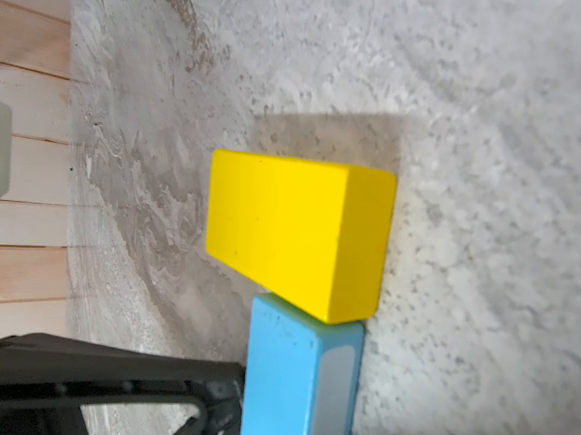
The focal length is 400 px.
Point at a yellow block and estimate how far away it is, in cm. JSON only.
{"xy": [298, 217], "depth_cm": 8.5}
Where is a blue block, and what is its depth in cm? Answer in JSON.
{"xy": [302, 374], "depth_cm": 8.5}
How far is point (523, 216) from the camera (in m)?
0.07
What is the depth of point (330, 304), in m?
0.08
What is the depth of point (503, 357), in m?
0.07
